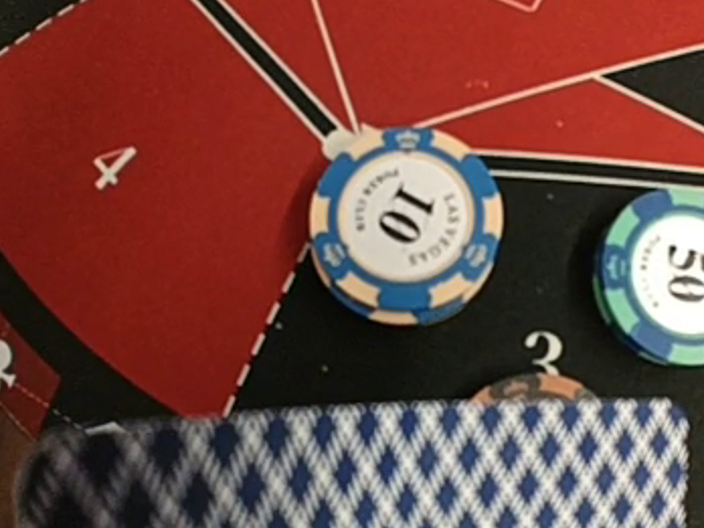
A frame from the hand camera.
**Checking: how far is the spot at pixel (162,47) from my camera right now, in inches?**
about 6.8 in

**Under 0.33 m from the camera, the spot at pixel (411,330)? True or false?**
true

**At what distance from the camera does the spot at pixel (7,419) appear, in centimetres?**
about 15.8 cm

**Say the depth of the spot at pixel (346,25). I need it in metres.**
about 0.168 m

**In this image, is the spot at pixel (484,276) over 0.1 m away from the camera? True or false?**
true

